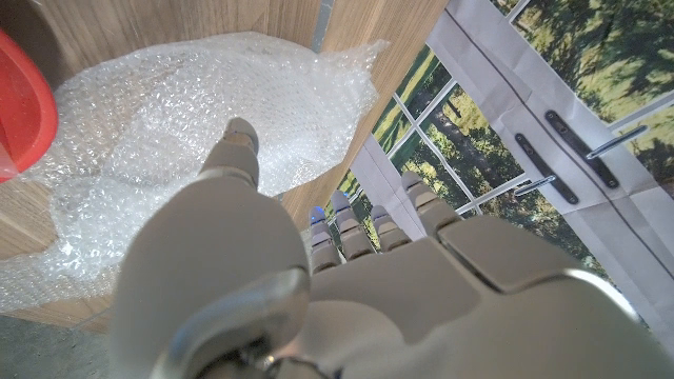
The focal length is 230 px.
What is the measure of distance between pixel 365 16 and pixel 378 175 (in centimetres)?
39.5

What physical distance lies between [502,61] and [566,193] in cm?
20.7

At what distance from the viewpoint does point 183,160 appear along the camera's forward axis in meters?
0.291

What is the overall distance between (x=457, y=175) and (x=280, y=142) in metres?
0.363

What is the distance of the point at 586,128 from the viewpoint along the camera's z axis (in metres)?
0.313

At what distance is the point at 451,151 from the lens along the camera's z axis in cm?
48.1

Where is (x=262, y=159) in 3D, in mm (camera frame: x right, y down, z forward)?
(-110, -52, 374)

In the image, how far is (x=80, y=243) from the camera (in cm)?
24.4

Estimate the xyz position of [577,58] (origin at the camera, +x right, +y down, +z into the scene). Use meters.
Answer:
(0.315, -0.161, 0.300)

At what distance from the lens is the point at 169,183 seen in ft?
0.938

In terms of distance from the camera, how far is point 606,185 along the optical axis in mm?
314

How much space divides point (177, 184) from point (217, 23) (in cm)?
17.6

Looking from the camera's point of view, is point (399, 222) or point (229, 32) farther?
point (399, 222)

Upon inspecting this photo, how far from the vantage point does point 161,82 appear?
0.764 feet

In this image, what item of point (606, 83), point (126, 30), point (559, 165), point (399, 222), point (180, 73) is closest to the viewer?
point (126, 30)

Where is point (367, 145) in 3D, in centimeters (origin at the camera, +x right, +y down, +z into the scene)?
(10.0, -12.9, 66.6)

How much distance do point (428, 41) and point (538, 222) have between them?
0.358m

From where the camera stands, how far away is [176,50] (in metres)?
0.215

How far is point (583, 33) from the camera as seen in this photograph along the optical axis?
291 millimetres

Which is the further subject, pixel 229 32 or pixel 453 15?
pixel 453 15

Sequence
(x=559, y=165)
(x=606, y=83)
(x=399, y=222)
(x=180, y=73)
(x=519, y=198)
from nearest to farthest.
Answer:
1. (x=180, y=73)
2. (x=606, y=83)
3. (x=559, y=165)
4. (x=519, y=198)
5. (x=399, y=222)

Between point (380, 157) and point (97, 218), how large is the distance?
0.561m

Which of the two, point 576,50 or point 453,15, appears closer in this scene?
point 576,50
